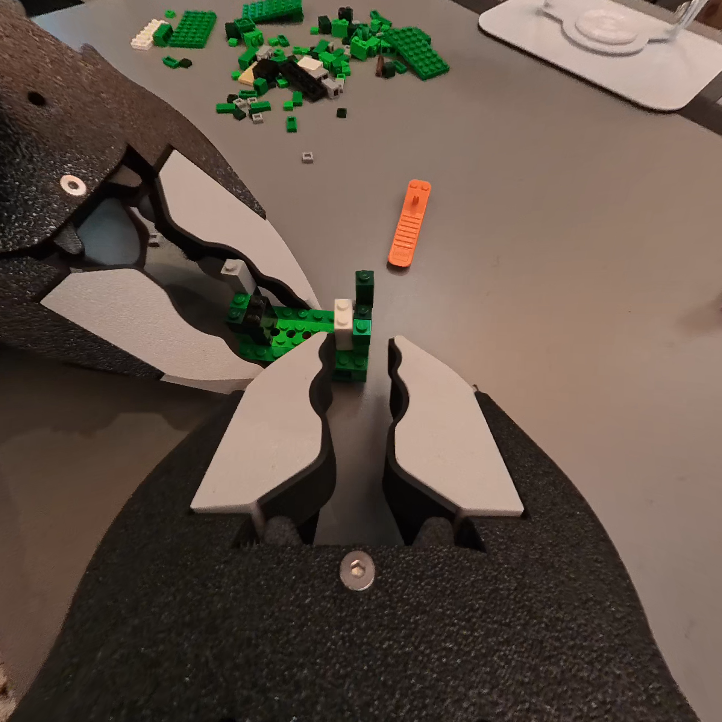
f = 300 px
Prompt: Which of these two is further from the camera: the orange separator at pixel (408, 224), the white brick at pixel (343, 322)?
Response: The orange separator is the farther one.

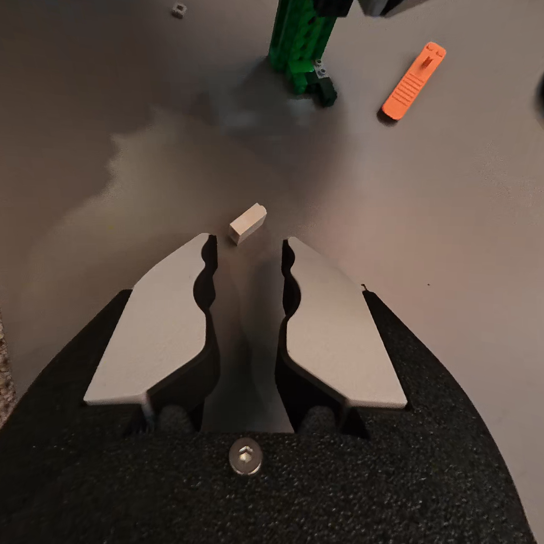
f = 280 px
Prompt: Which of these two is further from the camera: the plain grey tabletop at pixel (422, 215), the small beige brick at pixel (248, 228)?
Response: The plain grey tabletop is the farther one.

